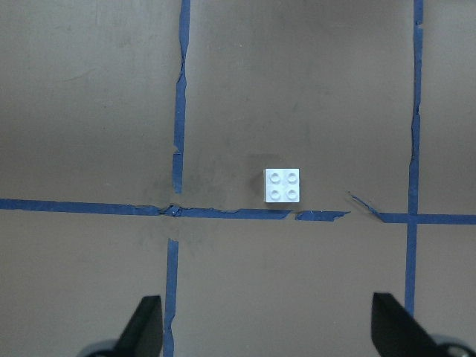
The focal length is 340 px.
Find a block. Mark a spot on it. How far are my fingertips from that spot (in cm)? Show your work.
Where the fingertips would meet: at (265, 305), depth ≈ 16.0 cm
Block: at (281, 181), depth ≈ 32.4 cm
Ahead = object depth - fingertip depth = 32.4 - 16.0 = 16.4 cm
Right of the fingertips ≈ 2.6 cm
Down from the fingertips ≈ -5.5 cm
Distance = sqrt(ahead^2 + right^2 + down^2) = sqrt(16.4^2 + 2.6^2 + (-5.5)^2) = 17.5 cm
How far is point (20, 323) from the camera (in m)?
0.33
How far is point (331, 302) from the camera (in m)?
0.34
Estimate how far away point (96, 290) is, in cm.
33.1
